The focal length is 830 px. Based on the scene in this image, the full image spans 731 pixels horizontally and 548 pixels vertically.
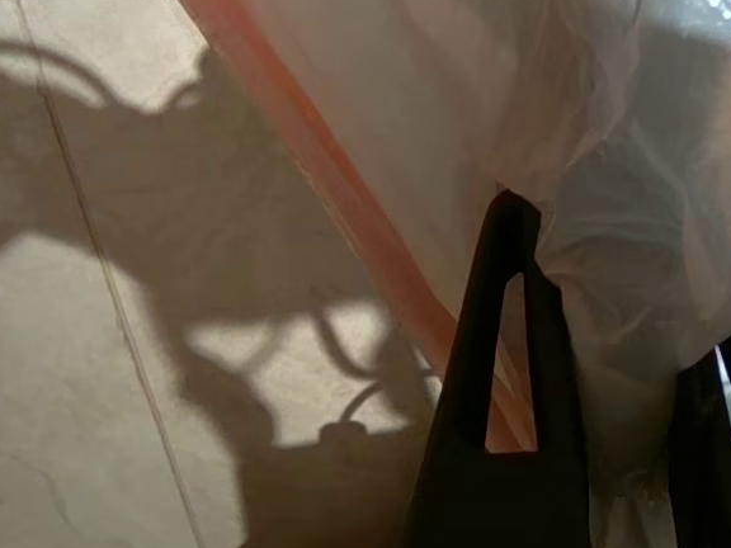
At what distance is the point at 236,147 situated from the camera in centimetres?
42.7

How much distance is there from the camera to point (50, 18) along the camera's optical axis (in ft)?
1.318

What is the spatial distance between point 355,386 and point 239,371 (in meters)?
0.064

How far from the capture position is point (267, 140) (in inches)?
16.76

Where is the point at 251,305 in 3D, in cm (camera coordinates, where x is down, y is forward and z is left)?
(1.7, 46.3, 5.8)

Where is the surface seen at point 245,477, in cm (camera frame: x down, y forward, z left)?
(11.9, 51.0, 6.7)

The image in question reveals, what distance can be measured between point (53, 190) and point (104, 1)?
97 mm

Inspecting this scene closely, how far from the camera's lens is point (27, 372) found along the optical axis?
18.88 inches

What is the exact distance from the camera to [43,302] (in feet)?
1.516

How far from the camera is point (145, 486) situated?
0.511 meters

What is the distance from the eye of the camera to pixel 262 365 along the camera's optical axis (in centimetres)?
47.8

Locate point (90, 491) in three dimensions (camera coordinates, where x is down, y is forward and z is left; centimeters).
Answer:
(12.4, 51.2, 15.2)

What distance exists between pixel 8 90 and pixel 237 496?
0.837 ft

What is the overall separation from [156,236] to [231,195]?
4.4cm

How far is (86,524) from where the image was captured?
522mm

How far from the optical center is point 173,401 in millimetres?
488
